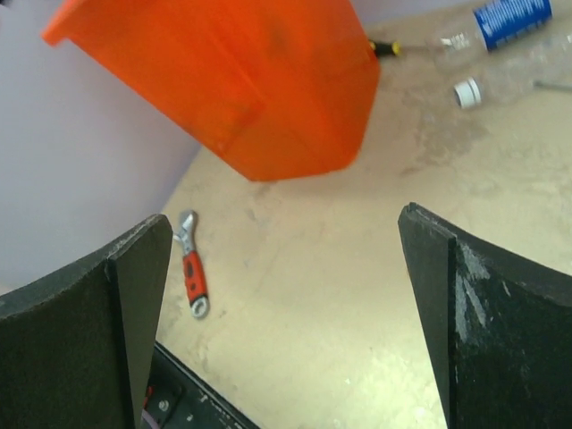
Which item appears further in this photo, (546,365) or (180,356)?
(180,356)

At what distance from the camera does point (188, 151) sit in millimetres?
736

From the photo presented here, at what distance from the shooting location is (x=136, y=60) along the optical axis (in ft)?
1.262

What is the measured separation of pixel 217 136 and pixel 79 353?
1.355 ft

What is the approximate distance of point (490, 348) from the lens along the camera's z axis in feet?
0.260

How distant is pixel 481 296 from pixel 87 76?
2.262ft

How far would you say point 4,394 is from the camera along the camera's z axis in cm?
5.9

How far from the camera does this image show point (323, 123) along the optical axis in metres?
0.425

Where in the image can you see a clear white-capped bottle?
[534, 67]

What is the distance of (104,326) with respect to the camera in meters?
0.089

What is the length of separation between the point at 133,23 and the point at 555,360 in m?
0.388

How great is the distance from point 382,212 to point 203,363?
0.257 m

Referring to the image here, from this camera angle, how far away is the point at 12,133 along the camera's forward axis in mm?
571

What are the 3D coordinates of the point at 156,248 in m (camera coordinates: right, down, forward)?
(-0.041, 0.011, 0.123)

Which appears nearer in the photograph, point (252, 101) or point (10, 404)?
point (10, 404)

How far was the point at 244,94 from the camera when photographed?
1.290ft

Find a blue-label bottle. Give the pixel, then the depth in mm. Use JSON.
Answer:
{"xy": [507, 20], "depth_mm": 423}

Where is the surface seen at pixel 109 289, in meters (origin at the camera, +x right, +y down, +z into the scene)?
(-0.043, 0.018, 0.092)

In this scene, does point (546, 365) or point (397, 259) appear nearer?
point (546, 365)

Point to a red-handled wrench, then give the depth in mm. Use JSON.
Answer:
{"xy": [194, 268], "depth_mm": 516}
